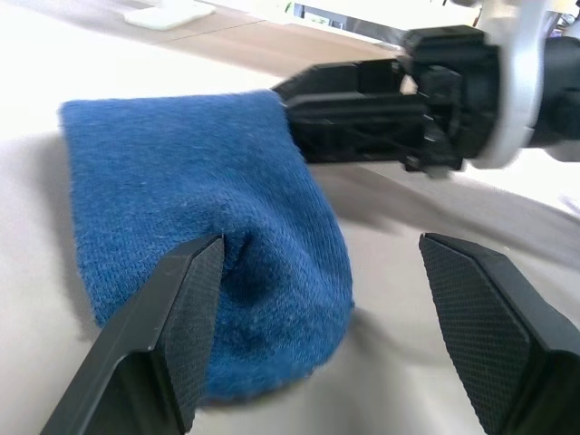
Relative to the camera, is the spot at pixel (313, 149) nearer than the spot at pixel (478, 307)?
no
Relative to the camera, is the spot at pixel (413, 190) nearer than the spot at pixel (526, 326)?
no
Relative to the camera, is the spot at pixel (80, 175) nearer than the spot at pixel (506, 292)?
no
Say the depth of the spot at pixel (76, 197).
4 in
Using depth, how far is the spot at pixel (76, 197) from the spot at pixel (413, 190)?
6 in
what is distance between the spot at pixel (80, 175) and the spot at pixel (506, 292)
5 in
